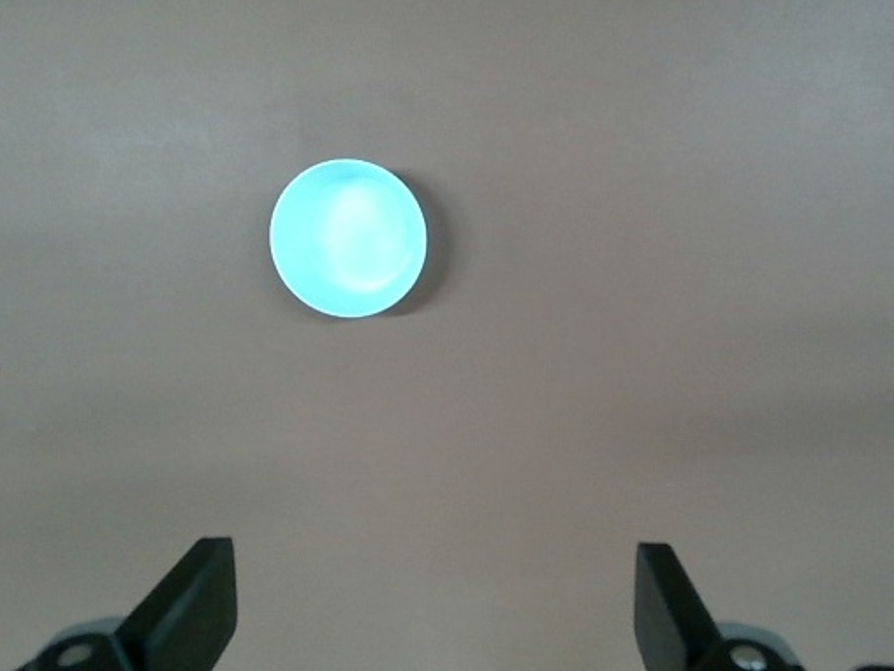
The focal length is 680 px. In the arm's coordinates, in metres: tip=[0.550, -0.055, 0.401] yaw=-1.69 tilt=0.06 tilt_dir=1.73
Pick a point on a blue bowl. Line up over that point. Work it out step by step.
Blue bowl: at (347, 219)
Where the gripper would land: (496, 316)
Offset right in the picture ≈ -0.121 m
Offset up in the picture ≈ 0.081 m
Picture right, in the arm's axes = (cos(yaw), sin(yaw)) = (cos(-1.69), sin(-1.69)) = (-0.119, -0.993)
Picture up, in the arm's axes = (-sin(yaw), cos(yaw)) = (0.993, -0.119)
Move = offset right · picture right + offset up · picture up = -0.121 · (-0.119, -0.993) + 0.081 · (0.993, -0.119) = (0.095, 0.111) m
Target = tip + move = (0.550, -0.055) + (0.095, 0.111) = (0.645, 0.056) m
Distance to move = √(0.095² + 0.111²) = 0.146 m
Lined up before the move (within 0.02 m)? 0.146 ≥ 0.02, so no
